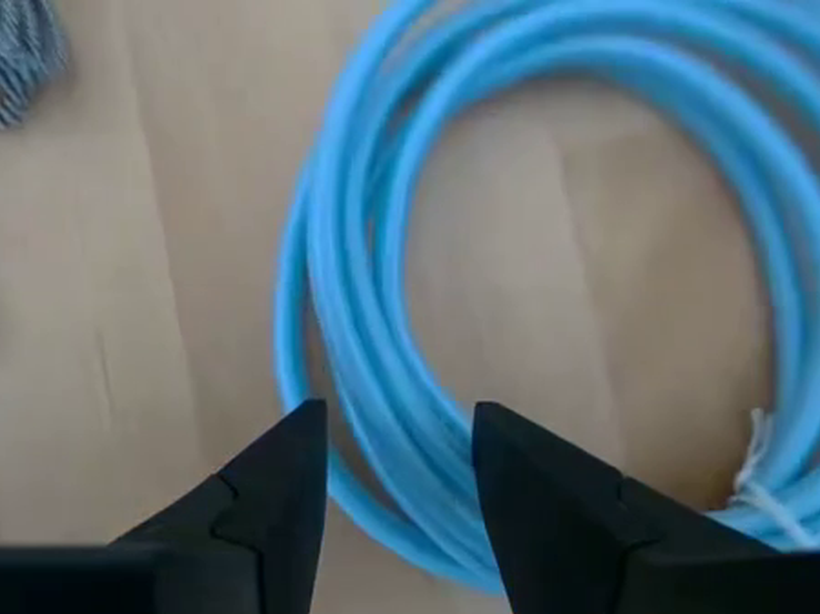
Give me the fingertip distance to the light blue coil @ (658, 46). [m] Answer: about 0.10 metres
